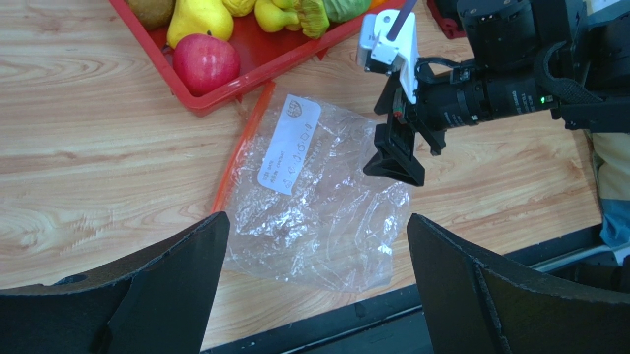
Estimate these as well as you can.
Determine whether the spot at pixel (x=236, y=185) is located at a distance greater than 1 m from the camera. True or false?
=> false
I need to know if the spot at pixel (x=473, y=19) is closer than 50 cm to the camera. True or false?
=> true
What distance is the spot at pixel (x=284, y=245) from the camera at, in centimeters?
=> about 43.0 cm
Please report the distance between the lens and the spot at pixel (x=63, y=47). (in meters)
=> about 0.392 m
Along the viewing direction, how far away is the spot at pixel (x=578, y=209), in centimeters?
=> about 61.1 cm
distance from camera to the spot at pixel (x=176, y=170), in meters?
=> about 0.406 m
